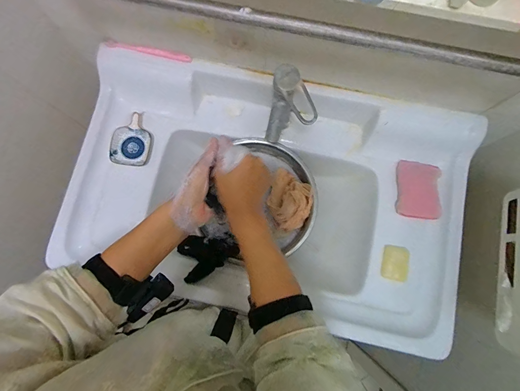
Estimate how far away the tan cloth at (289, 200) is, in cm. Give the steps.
Edges: (283, 168), (283, 232)
True size across the line of sight ≈ 14.0 cm
Size in the image = 232 - 168 = 64 px
Focal length ≈ 300 px
Depth = focal length × true size / size in the image = 300 × 14.0 / 64 = 65.6 cm
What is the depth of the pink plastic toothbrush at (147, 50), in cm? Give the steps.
Edges: (104, 42), (192, 59)
True size across the line of sight ≈ 18.8 cm
Size in the image = √((192 - 104)² + (59 - 42)²) = 90 px
Depth = focal length × true size / size in the image = 300 × 18.8 / 90 = 62.7 cm
